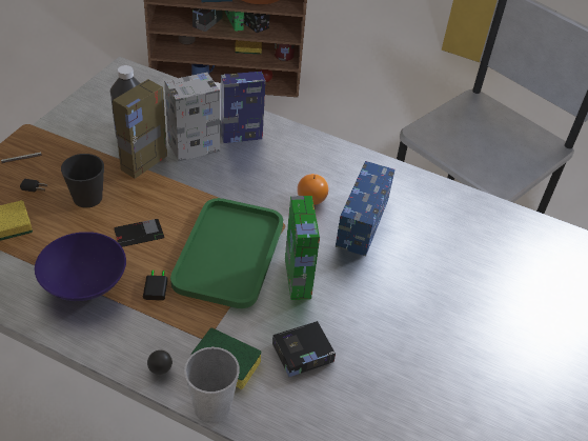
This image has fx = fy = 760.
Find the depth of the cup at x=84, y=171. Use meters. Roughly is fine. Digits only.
1.5
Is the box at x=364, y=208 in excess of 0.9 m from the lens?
yes
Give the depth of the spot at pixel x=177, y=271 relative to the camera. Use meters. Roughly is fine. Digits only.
1.4
